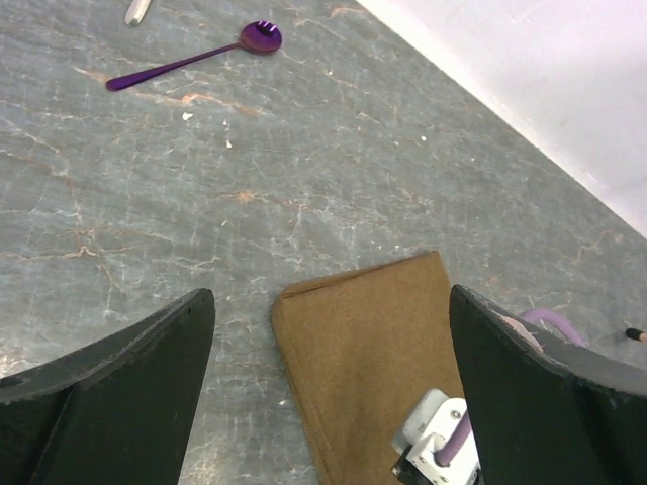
Horizontal alignment with the spoon @ (258, 40) requires moving which way, left or right?
A. right B. left
B
What's the approach distance from the fingertips to the spoon @ (258, 40)?
A. 1.161m B. 0.405m C. 1.965m D. 0.686m
B
